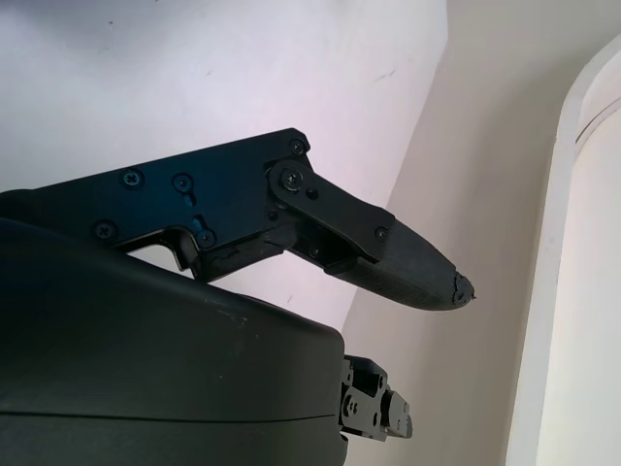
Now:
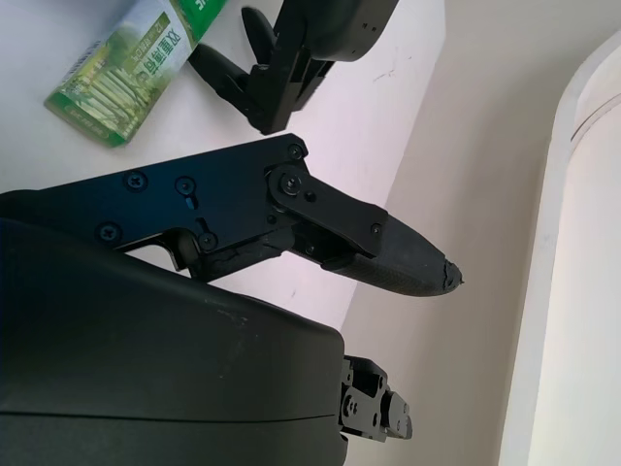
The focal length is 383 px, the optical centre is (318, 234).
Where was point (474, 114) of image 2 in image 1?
[477, 116]
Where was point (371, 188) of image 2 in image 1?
[372, 191]
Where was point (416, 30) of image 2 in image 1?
[418, 31]
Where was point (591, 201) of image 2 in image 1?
[597, 204]
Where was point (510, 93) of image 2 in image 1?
[513, 95]
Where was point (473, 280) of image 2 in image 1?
[476, 284]
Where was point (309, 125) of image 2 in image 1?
[307, 125]
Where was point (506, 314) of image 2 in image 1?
[511, 318]
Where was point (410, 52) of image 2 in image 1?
[412, 54]
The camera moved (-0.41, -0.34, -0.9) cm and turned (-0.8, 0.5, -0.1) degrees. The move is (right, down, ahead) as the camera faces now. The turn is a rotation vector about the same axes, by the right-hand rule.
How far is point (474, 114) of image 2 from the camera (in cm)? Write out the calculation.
In image 1: (477, 116)
Lens distortion: small
Corrected for the turn = (477, 116) rotated by (0.8, -0.5, 0.1) degrees = (474, 111)
Parallax in y = 111 - 114 = -3 px, too small to triangulate
Depth ≈ 81.9 cm
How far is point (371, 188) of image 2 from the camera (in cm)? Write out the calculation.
In image 1: (372, 191)
Lens distortion: small
Corrected for the turn = (372, 191) rotated by (0.8, -0.5, 0.1) degrees = (369, 186)
Parallax in x = 369 - 371 = -2 px, too small to triangulate
Depth ≈ 60.0 cm
